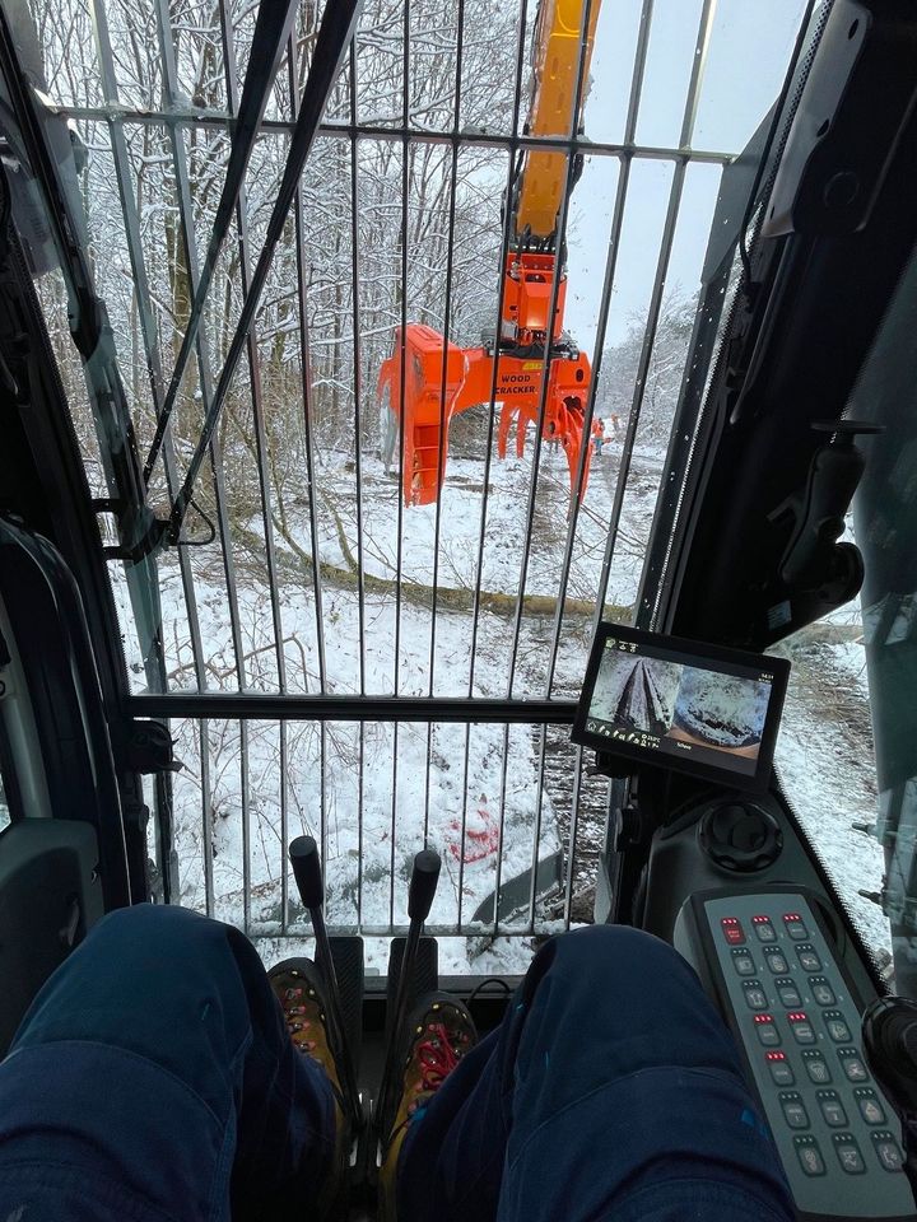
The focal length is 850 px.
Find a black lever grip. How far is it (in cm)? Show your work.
Position in the image: (423, 884)
Endpoints: (415, 919), (429, 849)
Size in the image = sqrt((429 - 415)^2 + (919 - 849)^2) = 71 px
Physical size ≈ 10.0 cm
Depth = focal length * physical size / size in the image = 850 * 10.0 / 71 = 119.7 cm
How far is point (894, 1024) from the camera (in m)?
0.85
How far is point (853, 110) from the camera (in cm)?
105.4
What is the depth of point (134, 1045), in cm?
79.4
